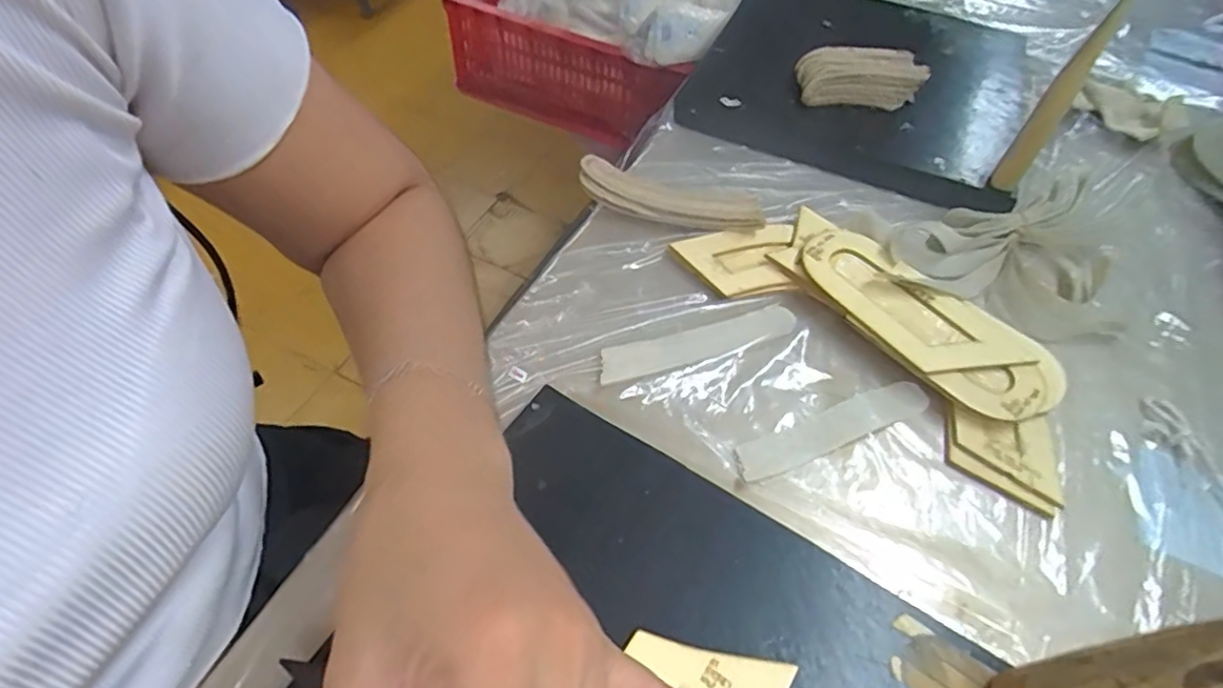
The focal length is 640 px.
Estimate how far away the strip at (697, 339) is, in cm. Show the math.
Edge pixels: (601, 368), (796, 318)
Actual span ≈ 13.7 cm
Span in the image = √((796 − 601)² + (368 − 318)²) = 201 px
Depth = focal length × actual span ÷ span in the image = 640 × 13.7 ÷ 201 = 43.6 cm
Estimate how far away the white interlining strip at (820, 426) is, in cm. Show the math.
Edge pixels: (738, 468), (922, 389)
Actual span ≈ 12.5 cm
Span in the image = √((922 − 738)² + (468 − 389)²) = 200 px
Depth = focal length × actual span ÷ span in the image = 640 × 12.5 ÷ 200 = 40.0 cm
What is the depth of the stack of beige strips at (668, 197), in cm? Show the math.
Edge pixels: (579, 176), (764, 223)
Actual span ≈ 15.0 cm
Span in the image = √((764 − 579)² + (223 − 176)²) = 191 px
Depth = focal length × actual span ÷ span in the image = 640 × 15.0 ÷ 191 = 50.3 cm
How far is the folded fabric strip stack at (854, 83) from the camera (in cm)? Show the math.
Edge pixels: (794, 71), (929, 79)
Actual span ≈ 12.5 cm
Span in the image = √((929 − 794)² + (79 − 71)²) = 135 px
Depth = focal length × actual span ÷ span in the image = 640 × 12.5 ÷ 135 = 59.3 cm
